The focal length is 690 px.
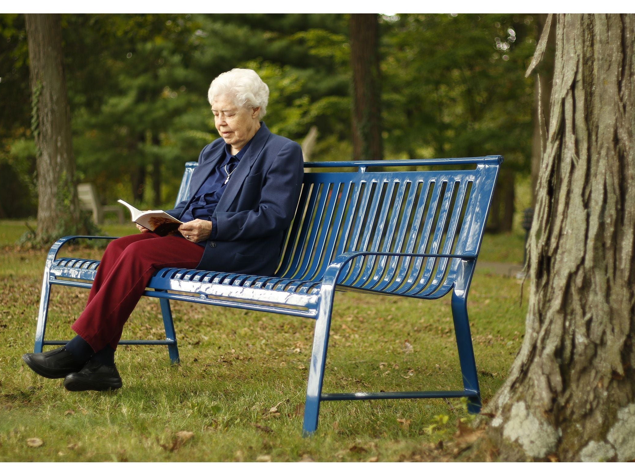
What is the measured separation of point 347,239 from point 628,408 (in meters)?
1.66

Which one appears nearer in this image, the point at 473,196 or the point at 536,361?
the point at 536,361

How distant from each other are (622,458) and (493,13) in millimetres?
15295

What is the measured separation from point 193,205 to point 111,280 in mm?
797

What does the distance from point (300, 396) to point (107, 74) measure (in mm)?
15380

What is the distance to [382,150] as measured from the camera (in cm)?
1198

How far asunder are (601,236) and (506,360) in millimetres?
2187

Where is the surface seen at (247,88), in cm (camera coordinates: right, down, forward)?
(-36, -78, 357)

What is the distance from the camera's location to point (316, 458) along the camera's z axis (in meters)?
2.50

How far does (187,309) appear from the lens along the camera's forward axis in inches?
232

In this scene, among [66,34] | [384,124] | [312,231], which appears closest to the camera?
[312,231]

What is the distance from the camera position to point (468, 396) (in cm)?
306

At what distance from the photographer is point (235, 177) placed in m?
3.60

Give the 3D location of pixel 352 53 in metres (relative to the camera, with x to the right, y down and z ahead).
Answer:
(0.59, -3.10, 11.54)

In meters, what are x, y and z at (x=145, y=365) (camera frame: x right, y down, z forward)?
(-1.00, 0.75, 4.02)

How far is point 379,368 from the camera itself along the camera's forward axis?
4226 mm

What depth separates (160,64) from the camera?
2187 centimetres

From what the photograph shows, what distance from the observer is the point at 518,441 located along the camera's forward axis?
2.41m

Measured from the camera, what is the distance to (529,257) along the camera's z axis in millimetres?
2610

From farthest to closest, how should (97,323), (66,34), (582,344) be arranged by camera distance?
1. (66,34)
2. (97,323)
3. (582,344)

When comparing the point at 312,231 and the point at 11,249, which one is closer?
the point at 312,231

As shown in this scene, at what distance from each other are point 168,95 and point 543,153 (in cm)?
2332

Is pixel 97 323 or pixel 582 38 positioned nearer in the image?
pixel 582 38
